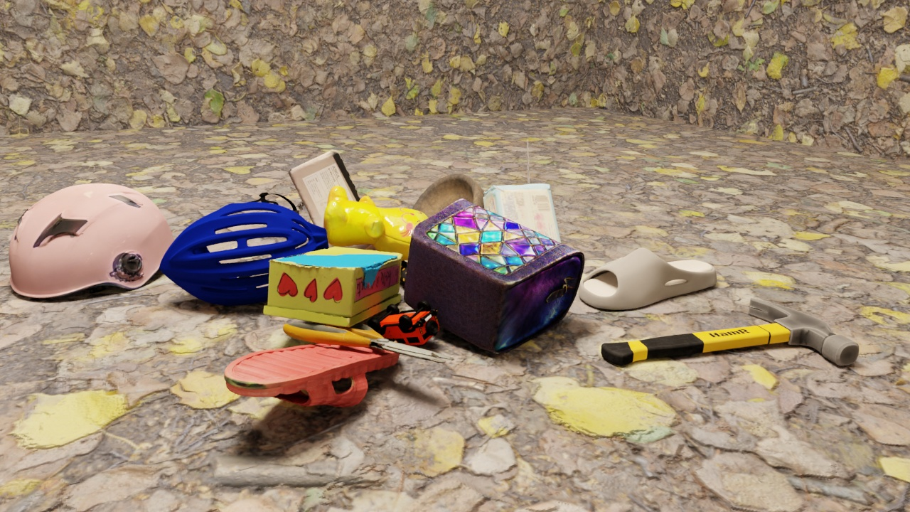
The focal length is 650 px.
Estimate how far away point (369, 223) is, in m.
1.023
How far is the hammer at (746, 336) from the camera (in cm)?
87.7
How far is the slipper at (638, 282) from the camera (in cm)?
105.6
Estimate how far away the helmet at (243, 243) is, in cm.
102.4
